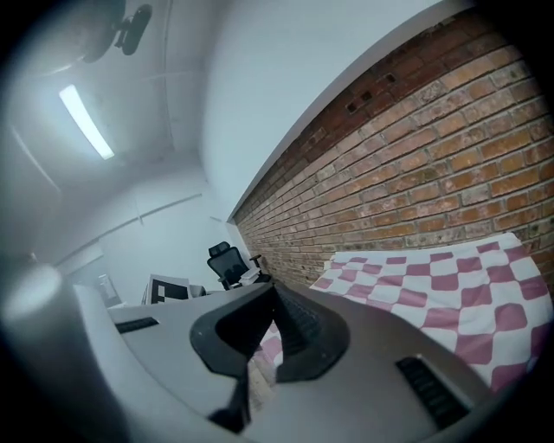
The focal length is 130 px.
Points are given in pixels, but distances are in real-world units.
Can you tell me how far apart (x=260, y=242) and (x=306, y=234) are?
2.963 feet

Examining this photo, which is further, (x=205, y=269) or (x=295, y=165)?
(x=205, y=269)

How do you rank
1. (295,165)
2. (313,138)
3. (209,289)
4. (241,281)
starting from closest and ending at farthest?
(313,138), (295,165), (241,281), (209,289)

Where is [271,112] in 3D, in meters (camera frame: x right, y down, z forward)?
(-0.032, -0.527, 0.530)

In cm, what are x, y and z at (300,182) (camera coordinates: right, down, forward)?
(13.7, -22.5, 76.4)

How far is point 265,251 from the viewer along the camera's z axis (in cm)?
167.7

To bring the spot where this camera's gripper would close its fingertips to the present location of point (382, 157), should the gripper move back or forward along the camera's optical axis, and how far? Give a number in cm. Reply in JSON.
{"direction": "forward", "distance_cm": 27.9}

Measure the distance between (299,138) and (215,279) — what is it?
2.423 metres

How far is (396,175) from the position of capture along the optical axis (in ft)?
1.212

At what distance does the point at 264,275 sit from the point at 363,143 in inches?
68.81

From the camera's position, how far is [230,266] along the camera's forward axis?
1843 millimetres

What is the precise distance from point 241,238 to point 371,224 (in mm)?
2198

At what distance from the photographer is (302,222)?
89.2 cm

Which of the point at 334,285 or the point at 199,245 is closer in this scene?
the point at 334,285

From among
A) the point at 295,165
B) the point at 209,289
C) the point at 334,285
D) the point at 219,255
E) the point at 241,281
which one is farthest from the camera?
the point at 209,289

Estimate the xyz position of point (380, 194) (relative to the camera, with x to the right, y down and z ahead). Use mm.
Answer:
(411, -105, 442)

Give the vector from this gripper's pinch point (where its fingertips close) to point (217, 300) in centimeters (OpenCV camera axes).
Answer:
(-3.2, -0.1, -3.4)

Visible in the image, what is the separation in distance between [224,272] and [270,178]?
1.494m

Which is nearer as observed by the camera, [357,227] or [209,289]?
[357,227]

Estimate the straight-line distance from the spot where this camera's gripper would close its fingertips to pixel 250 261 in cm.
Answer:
238.3

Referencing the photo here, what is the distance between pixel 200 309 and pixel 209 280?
8.246ft

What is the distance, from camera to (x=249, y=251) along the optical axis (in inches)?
91.16

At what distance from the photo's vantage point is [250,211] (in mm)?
1548

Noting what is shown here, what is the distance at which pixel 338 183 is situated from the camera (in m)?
0.578

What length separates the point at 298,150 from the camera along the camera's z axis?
26.65 inches

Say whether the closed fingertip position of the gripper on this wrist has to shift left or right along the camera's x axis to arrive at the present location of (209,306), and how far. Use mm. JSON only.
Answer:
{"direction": "left", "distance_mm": 34}

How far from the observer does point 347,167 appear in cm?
51.3
